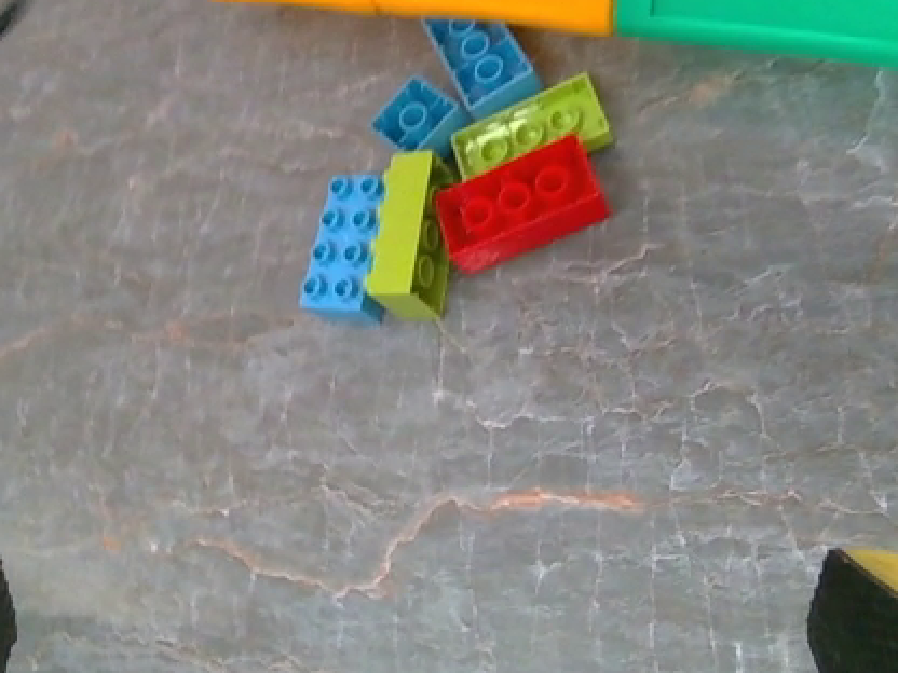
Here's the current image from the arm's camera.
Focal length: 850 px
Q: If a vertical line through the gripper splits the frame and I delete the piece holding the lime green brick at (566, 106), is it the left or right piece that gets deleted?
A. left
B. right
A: B. right
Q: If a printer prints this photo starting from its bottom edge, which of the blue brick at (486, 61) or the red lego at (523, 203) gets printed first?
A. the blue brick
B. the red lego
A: B. the red lego
